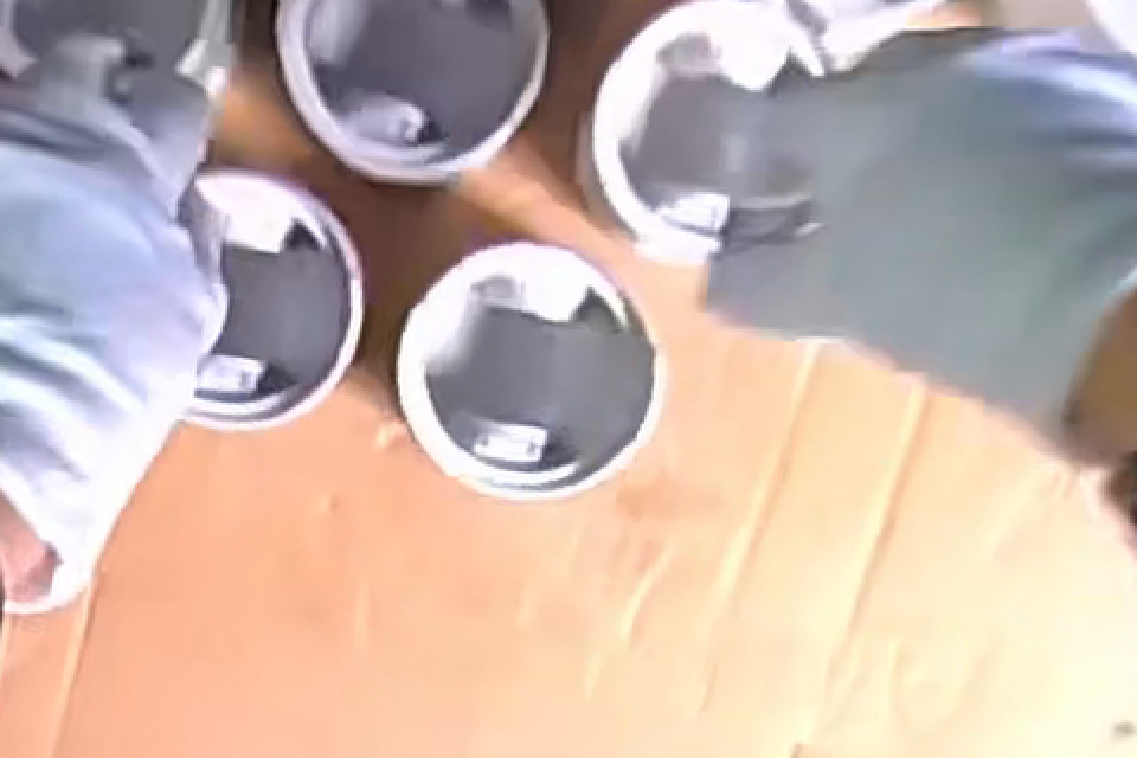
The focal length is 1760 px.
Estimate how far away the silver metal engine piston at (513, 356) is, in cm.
63.1
